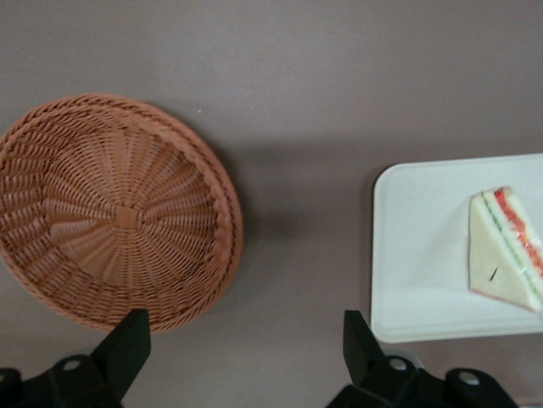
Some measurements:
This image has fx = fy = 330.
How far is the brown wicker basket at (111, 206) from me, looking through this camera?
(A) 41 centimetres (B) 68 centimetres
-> A
